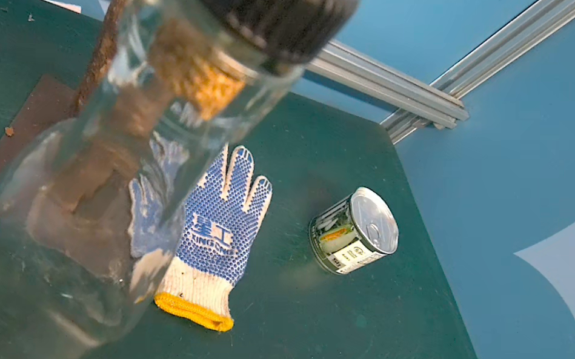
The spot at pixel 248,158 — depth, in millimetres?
451 millimetres
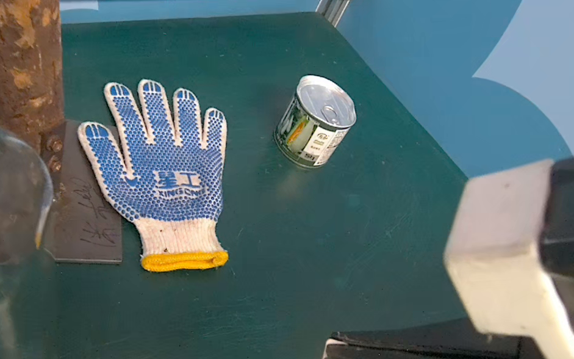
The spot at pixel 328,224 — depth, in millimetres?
437 millimetres
